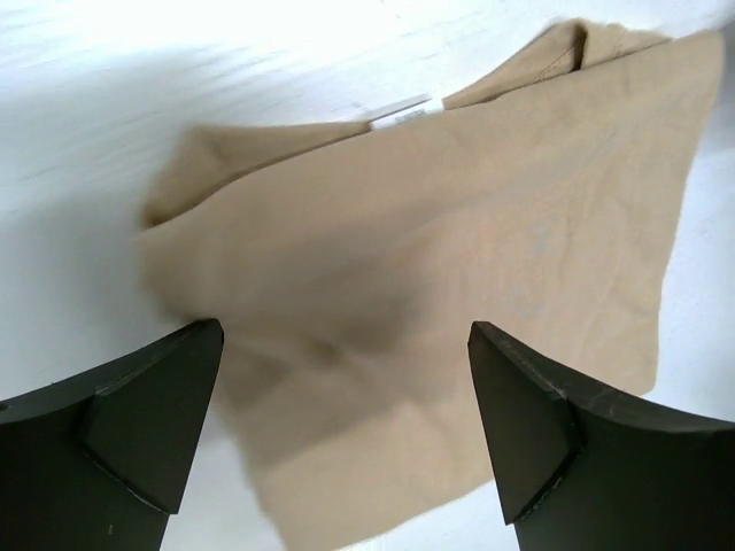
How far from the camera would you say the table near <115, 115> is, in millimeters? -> Depth: 139 millimeters.
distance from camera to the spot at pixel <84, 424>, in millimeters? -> It's about 78 millimeters away.
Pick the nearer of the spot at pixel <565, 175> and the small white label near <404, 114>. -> The small white label near <404, 114>.
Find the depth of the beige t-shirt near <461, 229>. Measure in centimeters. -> I'd estimate 19.3 centimeters.
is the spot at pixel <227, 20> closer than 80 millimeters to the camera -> No
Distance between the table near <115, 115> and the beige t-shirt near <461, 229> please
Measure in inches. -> Around 5.3 inches, point to point.
